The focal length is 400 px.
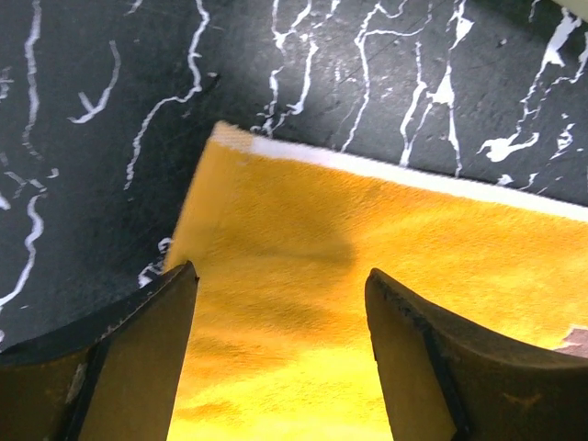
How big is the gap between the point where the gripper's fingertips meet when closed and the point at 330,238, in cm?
2.4

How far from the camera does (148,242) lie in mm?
143

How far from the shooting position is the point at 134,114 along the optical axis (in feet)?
0.405

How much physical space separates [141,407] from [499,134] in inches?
5.77

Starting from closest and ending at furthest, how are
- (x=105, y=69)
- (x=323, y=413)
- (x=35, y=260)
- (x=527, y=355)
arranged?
1. (x=527, y=355)
2. (x=105, y=69)
3. (x=35, y=260)
4. (x=323, y=413)

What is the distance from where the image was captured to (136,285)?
0.492 feet

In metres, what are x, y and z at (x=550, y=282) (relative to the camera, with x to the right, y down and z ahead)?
(0.117, 0.028, 0.182)

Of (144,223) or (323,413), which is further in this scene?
(323,413)

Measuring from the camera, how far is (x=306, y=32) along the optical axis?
12.2 cm

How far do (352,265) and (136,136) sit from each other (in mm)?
94

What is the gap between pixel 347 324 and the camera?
0.172 metres

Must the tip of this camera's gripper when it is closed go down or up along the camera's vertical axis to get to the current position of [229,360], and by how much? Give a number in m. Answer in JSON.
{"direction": "down", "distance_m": 0.040}

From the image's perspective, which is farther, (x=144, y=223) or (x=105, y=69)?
(x=144, y=223)

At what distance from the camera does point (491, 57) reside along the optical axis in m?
0.135

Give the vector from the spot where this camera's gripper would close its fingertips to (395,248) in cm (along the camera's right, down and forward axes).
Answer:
(4.7, -0.9, 1.1)

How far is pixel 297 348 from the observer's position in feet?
0.565

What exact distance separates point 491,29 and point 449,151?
4.1 cm

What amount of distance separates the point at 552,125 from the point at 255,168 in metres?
0.112

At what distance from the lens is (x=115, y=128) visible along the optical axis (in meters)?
0.124

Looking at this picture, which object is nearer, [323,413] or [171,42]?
[171,42]

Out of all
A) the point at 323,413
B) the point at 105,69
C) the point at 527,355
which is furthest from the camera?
the point at 323,413

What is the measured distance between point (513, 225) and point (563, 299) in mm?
57

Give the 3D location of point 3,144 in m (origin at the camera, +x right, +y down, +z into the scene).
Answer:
(-0.091, -0.024, 0.120)

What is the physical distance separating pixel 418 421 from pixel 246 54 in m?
0.109

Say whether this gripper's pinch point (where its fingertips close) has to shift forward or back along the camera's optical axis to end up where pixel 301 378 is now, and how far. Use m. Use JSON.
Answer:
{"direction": "forward", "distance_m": 0.032}

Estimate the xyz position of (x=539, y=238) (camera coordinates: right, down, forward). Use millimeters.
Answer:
(104, 8, 169)

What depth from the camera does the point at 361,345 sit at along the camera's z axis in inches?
6.98
